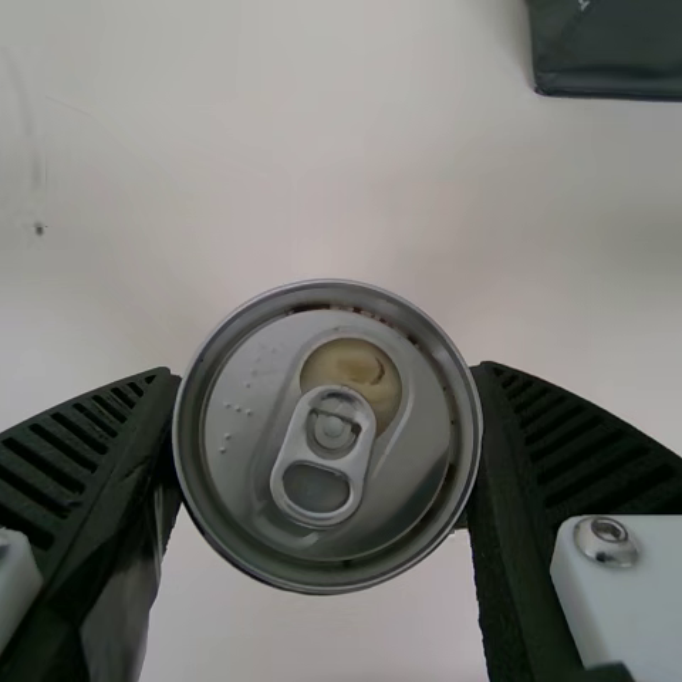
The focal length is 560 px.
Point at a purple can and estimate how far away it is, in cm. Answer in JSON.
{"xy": [330, 482], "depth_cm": 9.9}
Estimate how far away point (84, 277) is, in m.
0.342
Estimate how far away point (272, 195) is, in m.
0.375
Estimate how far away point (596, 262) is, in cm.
41.3
